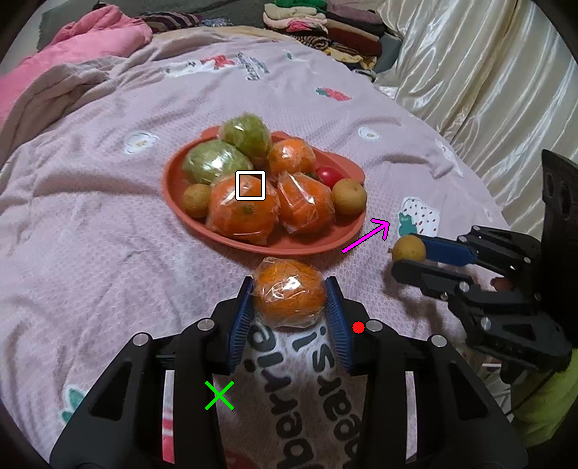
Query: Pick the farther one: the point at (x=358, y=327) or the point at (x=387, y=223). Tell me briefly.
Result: The point at (x=387, y=223) is further.
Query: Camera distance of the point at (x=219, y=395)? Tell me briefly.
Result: It's about 0.089 m away.
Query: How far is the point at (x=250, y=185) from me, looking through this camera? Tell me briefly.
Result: Estimated at 0.123 m.
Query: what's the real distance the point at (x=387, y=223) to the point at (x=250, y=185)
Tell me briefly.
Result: My estimate is 0.125 m.
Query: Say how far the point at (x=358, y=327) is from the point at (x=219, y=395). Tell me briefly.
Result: approx 0.081 m
